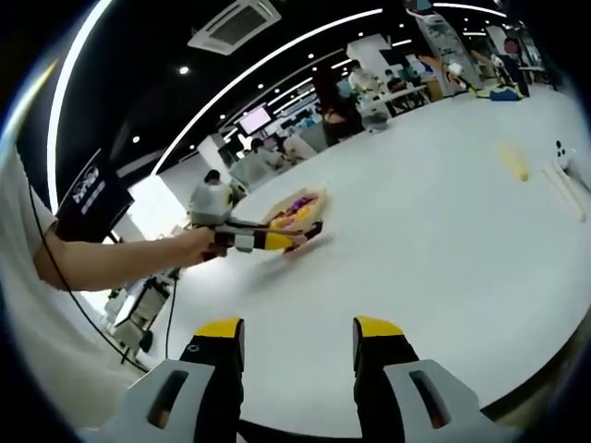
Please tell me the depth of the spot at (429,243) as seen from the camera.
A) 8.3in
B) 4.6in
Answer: A)
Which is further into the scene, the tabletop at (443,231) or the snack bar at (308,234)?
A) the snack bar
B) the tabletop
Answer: A)
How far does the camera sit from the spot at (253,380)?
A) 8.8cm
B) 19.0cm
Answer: B)
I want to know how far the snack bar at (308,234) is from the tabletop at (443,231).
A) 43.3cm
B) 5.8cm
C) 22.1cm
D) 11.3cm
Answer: C)
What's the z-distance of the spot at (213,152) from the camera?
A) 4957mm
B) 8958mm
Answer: A)
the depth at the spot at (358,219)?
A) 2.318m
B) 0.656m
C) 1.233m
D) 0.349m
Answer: D)
